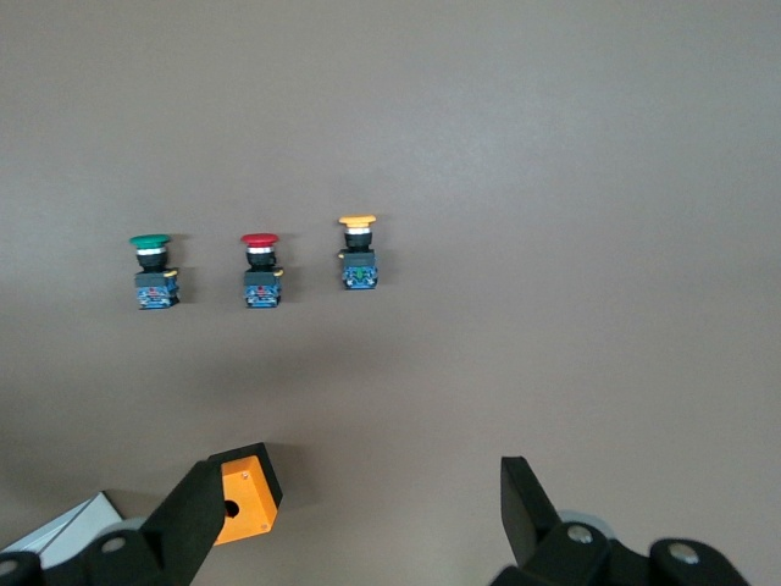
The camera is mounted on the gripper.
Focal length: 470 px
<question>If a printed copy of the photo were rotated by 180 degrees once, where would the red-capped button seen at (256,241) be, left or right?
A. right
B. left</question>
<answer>A. right</answer>
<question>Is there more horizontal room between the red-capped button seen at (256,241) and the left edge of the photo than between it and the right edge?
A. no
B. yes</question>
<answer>A. no</answer>
